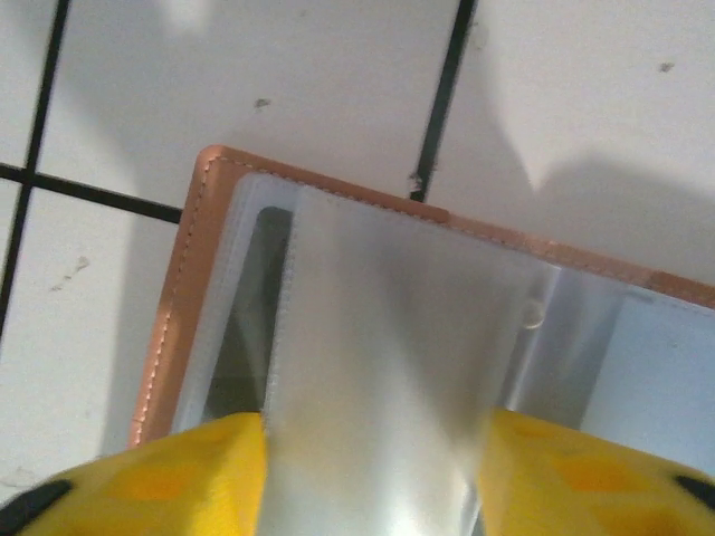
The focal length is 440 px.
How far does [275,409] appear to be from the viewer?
3.82 inches

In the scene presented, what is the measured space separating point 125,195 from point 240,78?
0.136 ft

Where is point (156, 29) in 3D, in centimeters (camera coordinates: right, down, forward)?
(-5.0, -6.0, 10.9)

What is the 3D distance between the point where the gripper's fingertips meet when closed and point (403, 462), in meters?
0.010

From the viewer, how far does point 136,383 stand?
0.112 meters

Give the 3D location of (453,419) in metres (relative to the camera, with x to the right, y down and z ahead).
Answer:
(0.020, 0.031, 0.093)

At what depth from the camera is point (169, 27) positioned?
108 mm

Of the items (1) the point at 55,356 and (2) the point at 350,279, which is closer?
(2) the point at 350,279

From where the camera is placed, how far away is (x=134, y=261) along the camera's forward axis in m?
0.111

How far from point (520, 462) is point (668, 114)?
0.080m

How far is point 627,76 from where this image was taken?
9.4 centimetres

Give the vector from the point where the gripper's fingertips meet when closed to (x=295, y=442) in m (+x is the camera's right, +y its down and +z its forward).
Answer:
(-0.015, 0.003, 0.003)

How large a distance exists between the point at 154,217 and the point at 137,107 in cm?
2.8

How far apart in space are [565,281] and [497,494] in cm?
4.6

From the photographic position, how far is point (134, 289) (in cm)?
11.1

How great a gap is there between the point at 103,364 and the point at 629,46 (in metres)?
0.145

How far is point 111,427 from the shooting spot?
11.3 centimetres

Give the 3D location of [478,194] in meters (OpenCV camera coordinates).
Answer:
(0.027, -0.017, 0.099)

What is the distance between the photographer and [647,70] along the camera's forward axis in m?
0.093

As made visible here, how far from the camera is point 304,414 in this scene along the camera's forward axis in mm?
96

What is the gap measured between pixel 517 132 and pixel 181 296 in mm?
88

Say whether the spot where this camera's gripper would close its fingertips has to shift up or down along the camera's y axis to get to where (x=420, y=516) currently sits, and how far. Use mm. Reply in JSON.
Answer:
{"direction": "down", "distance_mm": 18}

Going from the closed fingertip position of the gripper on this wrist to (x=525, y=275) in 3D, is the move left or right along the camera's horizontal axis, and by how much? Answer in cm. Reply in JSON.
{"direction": "right", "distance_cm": 3.3}
